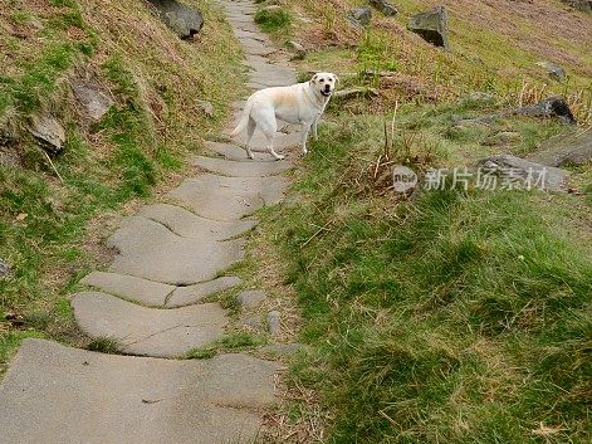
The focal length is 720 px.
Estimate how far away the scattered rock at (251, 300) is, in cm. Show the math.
Endpoints: (236, 299), (266, 299)
Physical span ≈ 28.9 cm
Span in the image = 266 - 236 = 30 px
Depth = focal length · physical span / span in the image = 720 · 28.9 / 30 = 693.6 cm
